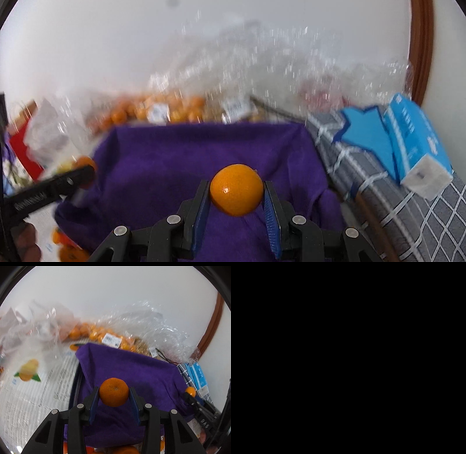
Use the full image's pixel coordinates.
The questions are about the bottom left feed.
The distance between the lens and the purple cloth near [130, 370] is 0.235m.
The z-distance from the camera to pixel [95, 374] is 0.190m.
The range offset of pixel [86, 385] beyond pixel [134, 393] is 0.060m.
